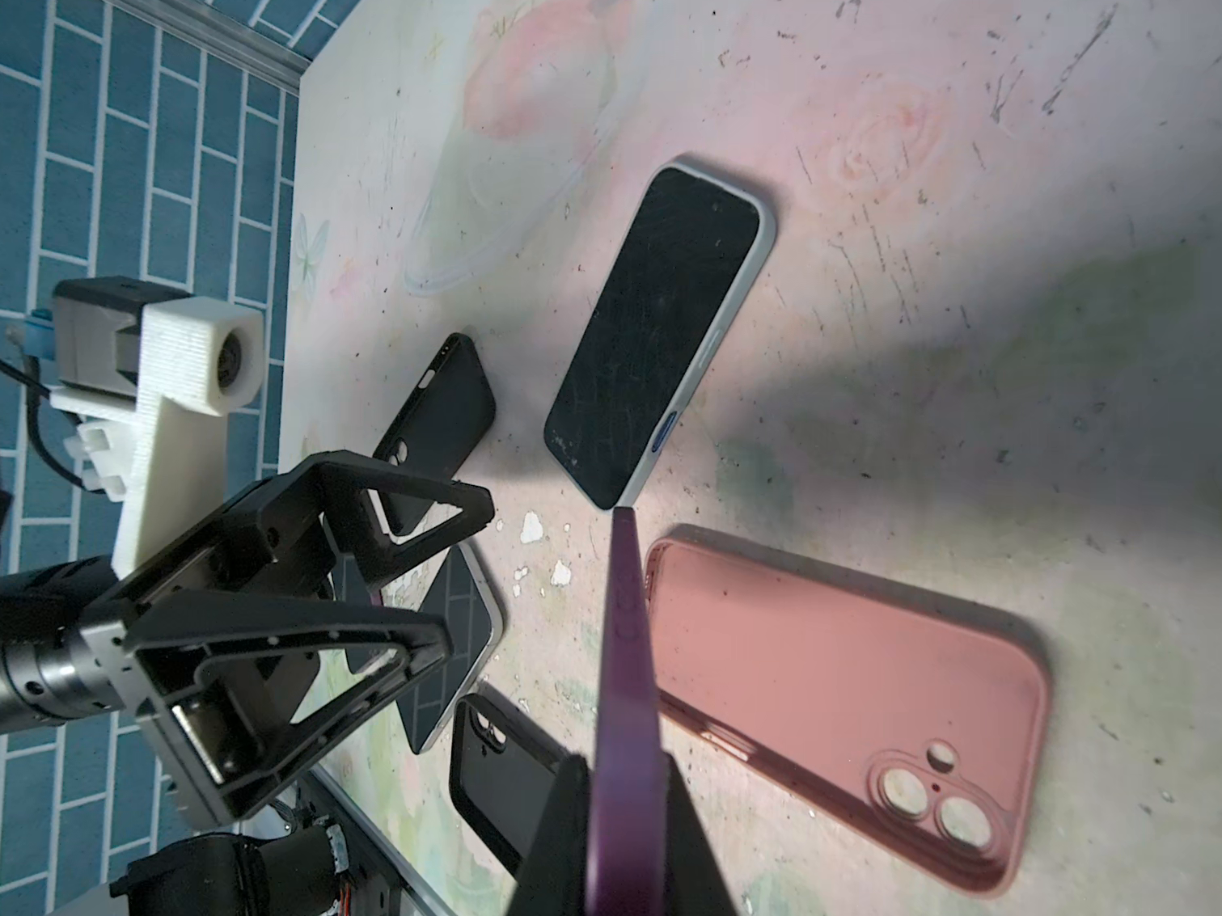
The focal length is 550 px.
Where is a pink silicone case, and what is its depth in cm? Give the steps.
Position in the image: (822, 681)
Edge pixels: (792, 791), (895, 587)
Apparent size = √((895 − 792)² + (791 − 587)²) = 229 px
Real size ≈ 8.5 cm
Distance = focal length × real size ÷ apparent size = 550 × 8.5 ÷ 229 = 20.4 cm
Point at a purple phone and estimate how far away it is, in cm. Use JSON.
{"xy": [627, 799], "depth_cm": 6.5}
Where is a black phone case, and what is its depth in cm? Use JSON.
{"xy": [445, 418], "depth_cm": 39.0}
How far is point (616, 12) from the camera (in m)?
0.296
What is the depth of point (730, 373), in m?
0.239
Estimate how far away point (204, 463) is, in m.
0.186
